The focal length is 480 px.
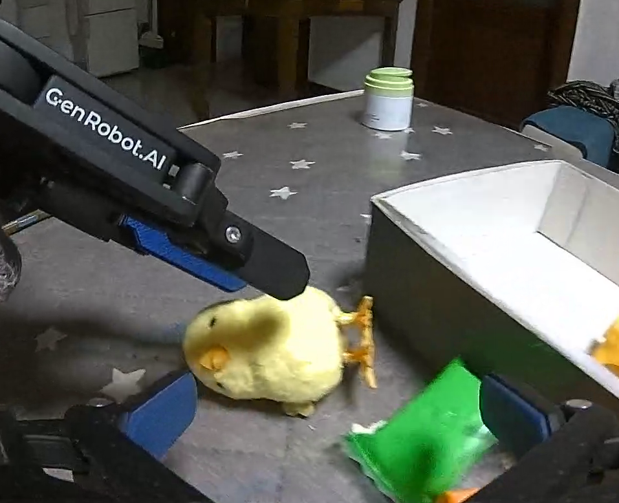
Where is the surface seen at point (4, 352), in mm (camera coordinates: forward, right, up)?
(246, -186, -60)

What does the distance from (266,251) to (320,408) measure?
10.2 cm

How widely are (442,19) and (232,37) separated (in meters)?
2.393

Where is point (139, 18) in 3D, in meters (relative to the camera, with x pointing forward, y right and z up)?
(4.009, -1.645, 2.218)

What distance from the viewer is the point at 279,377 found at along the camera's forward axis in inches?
7.97

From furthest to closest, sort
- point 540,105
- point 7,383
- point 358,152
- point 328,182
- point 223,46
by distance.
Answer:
point 223,46 > point 540,105 > point 358,152 > point 328,182 > point 7,383

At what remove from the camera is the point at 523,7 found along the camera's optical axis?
77.74 inches

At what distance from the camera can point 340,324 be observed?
22.3 cm

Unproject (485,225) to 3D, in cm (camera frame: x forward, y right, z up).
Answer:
(33.0, 12.6, 1.9)

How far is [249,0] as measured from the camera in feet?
6.778

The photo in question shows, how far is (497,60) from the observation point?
2.193 meters

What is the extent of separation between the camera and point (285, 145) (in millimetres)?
534

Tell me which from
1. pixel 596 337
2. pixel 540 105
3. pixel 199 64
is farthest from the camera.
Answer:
pixel 199 64

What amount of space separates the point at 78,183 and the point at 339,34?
2.907 m

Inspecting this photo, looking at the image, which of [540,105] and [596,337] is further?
[540,105]

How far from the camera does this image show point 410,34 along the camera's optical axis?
232.8 centimetres

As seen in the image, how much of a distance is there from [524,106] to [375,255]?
226.1 centimetres

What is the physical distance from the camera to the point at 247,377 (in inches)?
8.21

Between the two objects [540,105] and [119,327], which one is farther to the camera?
[540,105]

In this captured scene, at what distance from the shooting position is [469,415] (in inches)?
7.36

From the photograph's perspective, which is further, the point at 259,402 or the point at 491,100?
the point at 491,100

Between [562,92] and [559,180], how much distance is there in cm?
129.9

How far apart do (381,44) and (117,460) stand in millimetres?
2732
